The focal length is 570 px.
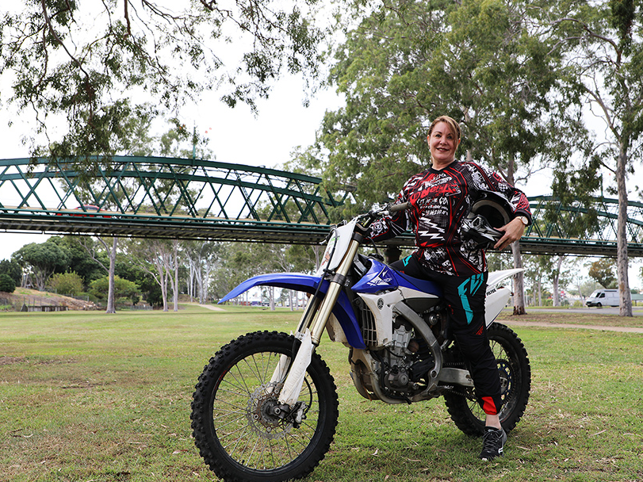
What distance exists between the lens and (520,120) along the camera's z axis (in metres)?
18.5

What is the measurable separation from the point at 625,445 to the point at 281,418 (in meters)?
2.28

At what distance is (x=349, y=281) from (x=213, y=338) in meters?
11.4

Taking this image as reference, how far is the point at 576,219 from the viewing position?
22.3m

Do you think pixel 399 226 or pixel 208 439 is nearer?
pixel 208 439

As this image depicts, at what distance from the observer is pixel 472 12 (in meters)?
18.6

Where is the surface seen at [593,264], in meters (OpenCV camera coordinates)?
(31.93, 2.74, 66.12)

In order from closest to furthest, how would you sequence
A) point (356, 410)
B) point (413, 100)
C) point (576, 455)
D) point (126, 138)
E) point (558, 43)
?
point (576, 455) < point (356, 410) < point (126, 138) < point (558, 43) < point (413, 100)

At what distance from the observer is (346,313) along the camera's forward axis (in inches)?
126

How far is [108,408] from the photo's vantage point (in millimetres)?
5105

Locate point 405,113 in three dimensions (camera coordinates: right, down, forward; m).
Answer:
(3.18, -4.82, 21.31)

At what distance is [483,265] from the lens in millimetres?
3494

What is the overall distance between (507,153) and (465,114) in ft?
13.9

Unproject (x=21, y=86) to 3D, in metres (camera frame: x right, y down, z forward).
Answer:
(-6.32, -3.25, 12.00)

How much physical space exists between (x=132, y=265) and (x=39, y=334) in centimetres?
5242

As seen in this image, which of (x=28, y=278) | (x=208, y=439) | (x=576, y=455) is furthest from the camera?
(x=28, y=278)

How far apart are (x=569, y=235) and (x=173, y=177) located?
23.7 metres

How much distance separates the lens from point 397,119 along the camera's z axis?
2194 cm

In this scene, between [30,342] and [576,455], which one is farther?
[30,342]

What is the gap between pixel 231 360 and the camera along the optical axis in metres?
3.04

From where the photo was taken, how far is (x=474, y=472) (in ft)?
10.5

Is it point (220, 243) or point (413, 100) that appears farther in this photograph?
point (220, 243)

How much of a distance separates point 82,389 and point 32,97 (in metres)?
8.29
